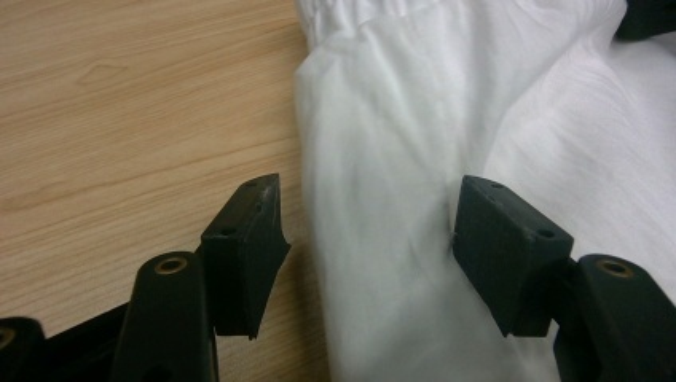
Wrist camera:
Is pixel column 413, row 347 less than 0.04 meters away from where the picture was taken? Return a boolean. False
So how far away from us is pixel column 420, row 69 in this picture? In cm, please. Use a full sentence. The z-distance from the camera to pixel column 420, row 69 is 15.3 centimeters.
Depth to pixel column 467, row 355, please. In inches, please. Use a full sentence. The range from the camera to pixel column 467, row 355 is 3.5 inches.
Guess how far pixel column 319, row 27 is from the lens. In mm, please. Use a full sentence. Pixel column 319, row 27 has a depth from the camera of 162 millimeters.
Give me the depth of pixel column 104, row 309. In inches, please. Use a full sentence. The estimated depth of pixel column 104, row 309 from the camera is 4.1 inches.
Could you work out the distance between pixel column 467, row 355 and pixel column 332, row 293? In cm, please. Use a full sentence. Pixel column 467, row 355 and pixel column 332, row 293 sit about 3.9 centimeters from each other.
